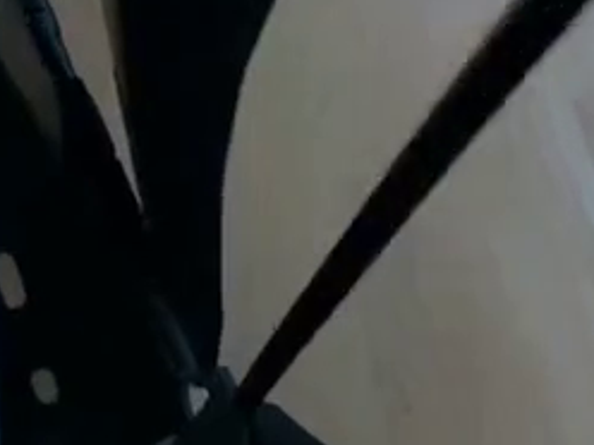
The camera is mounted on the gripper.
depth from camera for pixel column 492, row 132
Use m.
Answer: around 0.260 metres
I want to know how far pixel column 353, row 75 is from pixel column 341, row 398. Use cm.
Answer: around 11.2 centimetres
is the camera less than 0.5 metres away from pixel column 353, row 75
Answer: yes
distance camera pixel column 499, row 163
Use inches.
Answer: around 10.0 inches
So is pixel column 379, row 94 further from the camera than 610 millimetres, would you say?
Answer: no
